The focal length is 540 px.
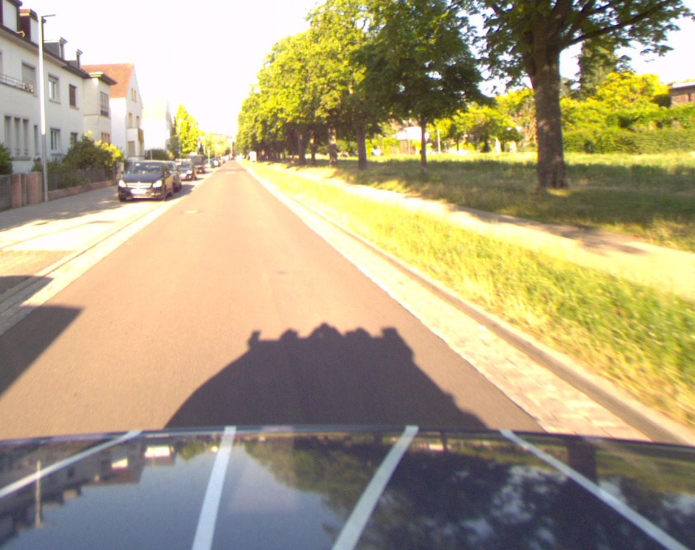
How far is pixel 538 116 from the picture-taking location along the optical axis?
14522mm

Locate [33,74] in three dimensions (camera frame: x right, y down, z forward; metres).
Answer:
(-16.10, -9.96, 23.55)

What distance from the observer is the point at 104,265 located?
8277 millimetres

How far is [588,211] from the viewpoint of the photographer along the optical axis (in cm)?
1235

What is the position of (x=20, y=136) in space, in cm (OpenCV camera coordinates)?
(-1398, -561, 2003)

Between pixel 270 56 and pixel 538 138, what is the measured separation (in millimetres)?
51950

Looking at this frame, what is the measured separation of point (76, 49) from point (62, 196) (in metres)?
18.4

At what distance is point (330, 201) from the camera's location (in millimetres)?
16906

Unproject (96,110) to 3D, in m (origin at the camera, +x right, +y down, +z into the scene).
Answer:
(-17.12, -10.85, 32.62)

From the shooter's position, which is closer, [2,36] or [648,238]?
[648,238]

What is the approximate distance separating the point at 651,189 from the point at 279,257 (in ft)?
38.3

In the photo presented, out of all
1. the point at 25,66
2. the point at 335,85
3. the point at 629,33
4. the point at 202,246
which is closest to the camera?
the point at 202,246

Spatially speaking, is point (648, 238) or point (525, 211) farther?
point (525, 211)

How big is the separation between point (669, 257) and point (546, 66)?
714 centimetres

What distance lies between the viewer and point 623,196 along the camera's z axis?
571 inches

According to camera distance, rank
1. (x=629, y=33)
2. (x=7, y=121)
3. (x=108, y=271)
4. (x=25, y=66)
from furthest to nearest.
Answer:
1. (x=25, y=66)
2. (x=7, y=121)
3. (x=629, y=33)
4. (x=108, y=271)

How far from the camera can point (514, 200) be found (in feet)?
47.8

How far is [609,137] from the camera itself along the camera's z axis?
161 ft

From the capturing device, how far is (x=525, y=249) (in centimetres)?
937

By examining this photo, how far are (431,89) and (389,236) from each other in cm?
1304

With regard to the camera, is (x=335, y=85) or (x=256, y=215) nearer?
(x=256, y=215)

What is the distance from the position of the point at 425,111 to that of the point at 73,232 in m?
14.2

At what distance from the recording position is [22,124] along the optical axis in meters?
20.0
